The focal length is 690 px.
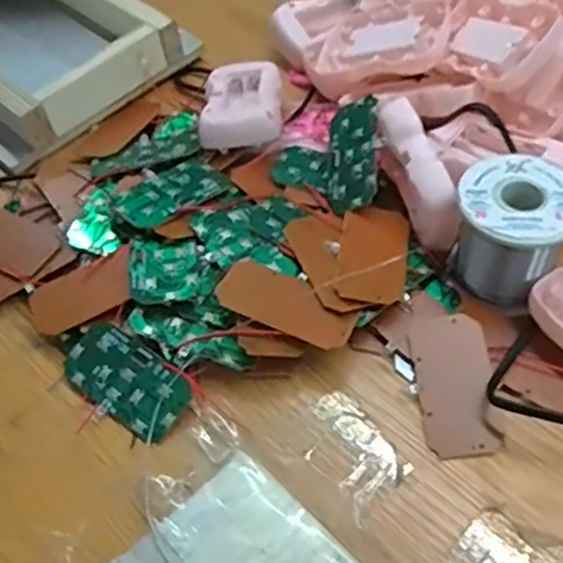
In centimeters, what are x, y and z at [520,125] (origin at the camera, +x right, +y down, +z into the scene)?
(14.5, -9.5, 42.5)

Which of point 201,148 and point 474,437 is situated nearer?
point 474,437

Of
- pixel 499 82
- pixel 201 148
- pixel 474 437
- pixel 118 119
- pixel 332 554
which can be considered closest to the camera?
pixel 332 554

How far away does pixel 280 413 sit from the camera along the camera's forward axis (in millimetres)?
354

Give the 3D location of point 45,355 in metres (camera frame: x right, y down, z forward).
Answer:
(-0.133, 0.042, 0.390)

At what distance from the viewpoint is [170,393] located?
0.356 m

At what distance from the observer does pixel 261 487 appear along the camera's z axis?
0.324 m

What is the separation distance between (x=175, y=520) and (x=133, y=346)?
0.097 m

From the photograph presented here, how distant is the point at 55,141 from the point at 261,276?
8.24 inches

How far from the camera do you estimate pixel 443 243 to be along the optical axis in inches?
15.39

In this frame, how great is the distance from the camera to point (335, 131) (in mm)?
440

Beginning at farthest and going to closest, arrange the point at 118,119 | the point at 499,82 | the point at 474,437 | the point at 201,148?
the point at 118,119 → the point at 201,148 → the point at 499,82 → the point at 474,437

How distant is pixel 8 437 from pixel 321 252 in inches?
7.72

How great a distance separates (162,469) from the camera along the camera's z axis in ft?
1.111

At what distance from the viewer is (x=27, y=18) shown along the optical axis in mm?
582

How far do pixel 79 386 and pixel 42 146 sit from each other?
20.3 centimetres

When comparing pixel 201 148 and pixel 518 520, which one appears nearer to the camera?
pixel 518 520

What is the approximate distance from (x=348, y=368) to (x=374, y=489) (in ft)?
0.229

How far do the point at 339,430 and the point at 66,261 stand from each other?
0.646 feet

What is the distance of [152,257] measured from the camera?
1.292 ft

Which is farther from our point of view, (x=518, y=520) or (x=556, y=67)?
(x=556, y=67)

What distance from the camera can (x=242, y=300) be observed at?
366 millimetres

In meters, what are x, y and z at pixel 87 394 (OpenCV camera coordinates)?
(-0.103, 0.060, 0.367)
